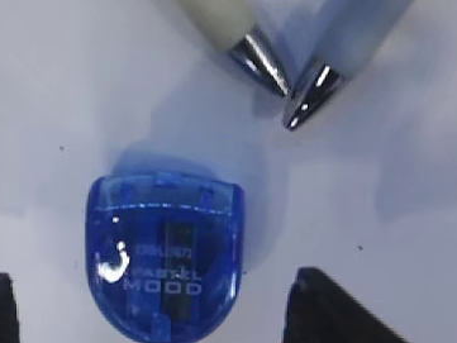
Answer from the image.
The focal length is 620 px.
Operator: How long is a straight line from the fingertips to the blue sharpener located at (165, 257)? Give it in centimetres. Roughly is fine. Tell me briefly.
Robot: The blue sharpener located at (165, 257) lies roughly 2 cm from the fingertips.
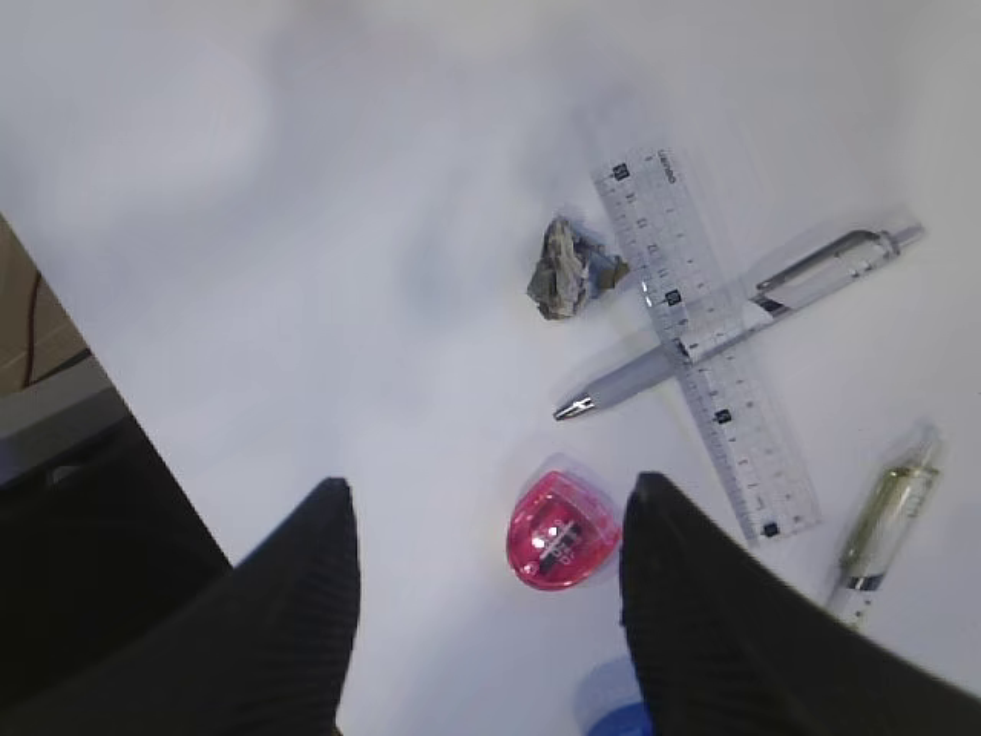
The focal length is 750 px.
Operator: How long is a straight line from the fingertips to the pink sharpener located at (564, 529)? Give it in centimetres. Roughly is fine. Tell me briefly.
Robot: The pink sharpener located at (564, 529) lies roughly 17 cm from the fingertips.
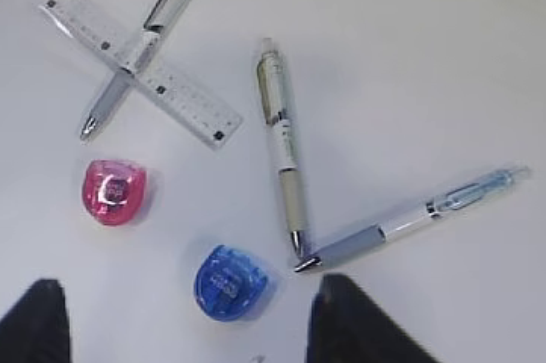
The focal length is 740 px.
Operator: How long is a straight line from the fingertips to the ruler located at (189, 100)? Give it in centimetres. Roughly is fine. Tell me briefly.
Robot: The ruler located at (189, 100) lies roughly 37 cm from the fingertips.
